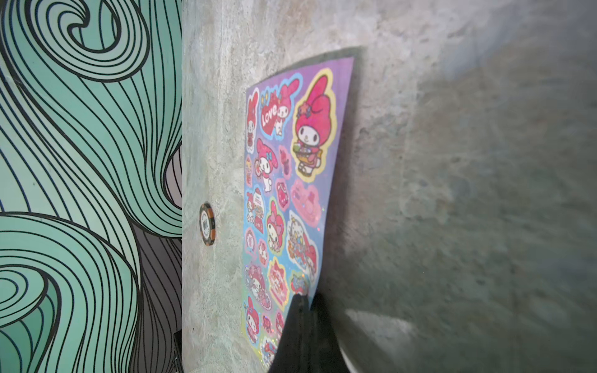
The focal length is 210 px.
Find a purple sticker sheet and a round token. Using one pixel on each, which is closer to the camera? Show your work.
Purple sticker sheet: at (297, 103), depth: about 9.2 cm
Round token: at (206, 213), depth: about 21.9 cm
Comparison: 9.2 < 21.9
Closer to the camera: purple sticker sheet
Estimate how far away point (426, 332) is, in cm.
5.9
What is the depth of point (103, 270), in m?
0.31
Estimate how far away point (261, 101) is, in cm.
11.9
